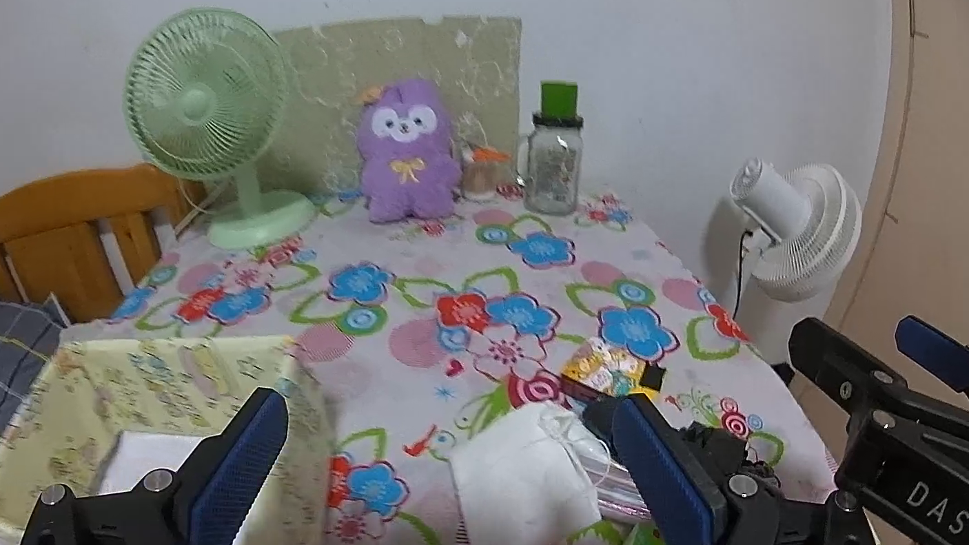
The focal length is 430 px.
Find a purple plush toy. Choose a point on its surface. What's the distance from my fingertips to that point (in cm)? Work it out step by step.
Where the fingertips would meet: at (448, 384), depth ~ 13.1 cm
Purple plush toy: at (404, 136), depth ~ 56.5 cm
Forward = object depth - fingertip depth = 56.5 - 13.1 = 43.4 cm
Right of the fingertips ~ -6.2 cm
Down from the fingertips ~ -22.6 cm
Distance = sqrt(forward**2 + right**2 + down**2) = sqrt(43.4**2 + (-6.2)**2 + (-22.6)**2) = 49.3 cm
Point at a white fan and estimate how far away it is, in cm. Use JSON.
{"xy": [806, 213], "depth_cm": 56.9}
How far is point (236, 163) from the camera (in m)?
0.470
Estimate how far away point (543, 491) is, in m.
0.196
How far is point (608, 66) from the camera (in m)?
0.628
